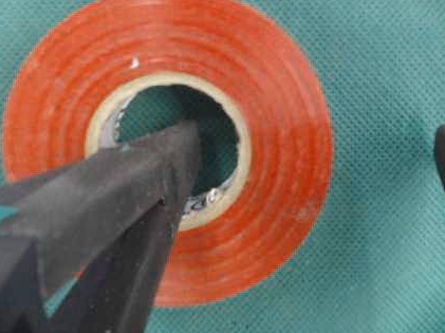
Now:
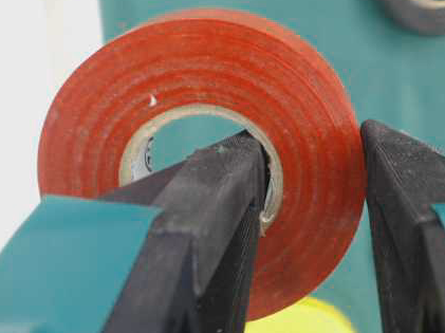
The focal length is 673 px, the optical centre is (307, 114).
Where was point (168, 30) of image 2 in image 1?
moved
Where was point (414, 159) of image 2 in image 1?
on the gripper
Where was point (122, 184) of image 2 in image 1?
moved
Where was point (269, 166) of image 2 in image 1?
moved
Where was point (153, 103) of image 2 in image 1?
moved
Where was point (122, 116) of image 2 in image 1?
moved
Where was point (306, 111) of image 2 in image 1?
moved
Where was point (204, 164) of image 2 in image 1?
on the gripper
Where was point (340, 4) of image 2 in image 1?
out of view
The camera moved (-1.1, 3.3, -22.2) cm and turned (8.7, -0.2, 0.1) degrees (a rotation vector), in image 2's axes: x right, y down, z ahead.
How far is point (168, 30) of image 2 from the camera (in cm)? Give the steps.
Same point in image 1: it moved, so can't triangulate
Estimated depth ≈ 14.1 cm
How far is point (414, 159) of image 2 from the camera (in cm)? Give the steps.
Same point in image 1: it moves with the camera, so can't triangulate
Estimated depth ≈ 13.0 cm
